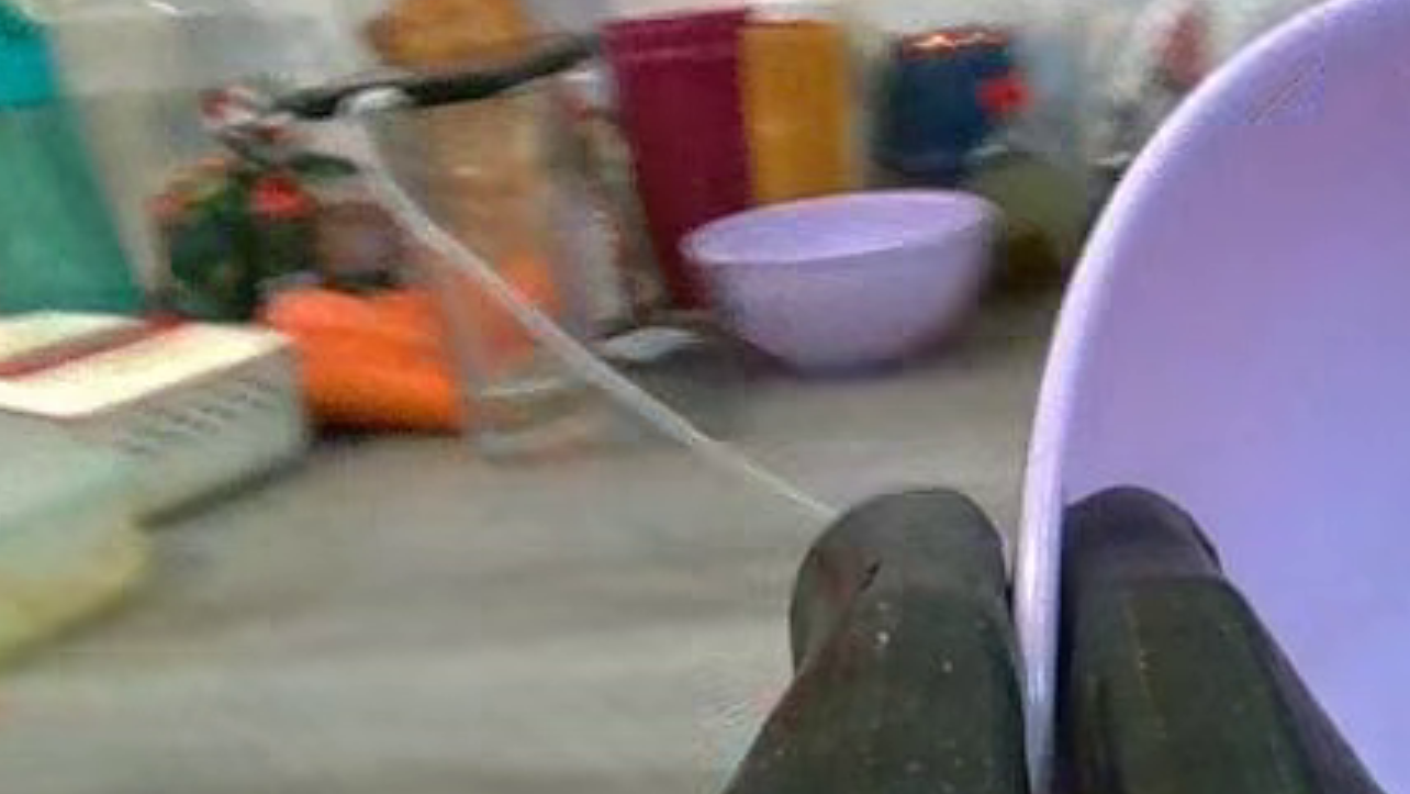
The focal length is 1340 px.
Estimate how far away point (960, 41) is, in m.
0.684
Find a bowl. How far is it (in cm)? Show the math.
Position in the image: (805, 265)
Edges: (712, 299), (986, 264)
Apparent span = sqrt((986 - 712)^2 + (299 - 264)^2) = 276 px
Real span ≈ 12.7 cm
Distance = focal length * real span / apparent span = 1340 * 12.7 / 276 = 61.7 cm
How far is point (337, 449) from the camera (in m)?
0.605
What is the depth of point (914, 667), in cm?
7.0
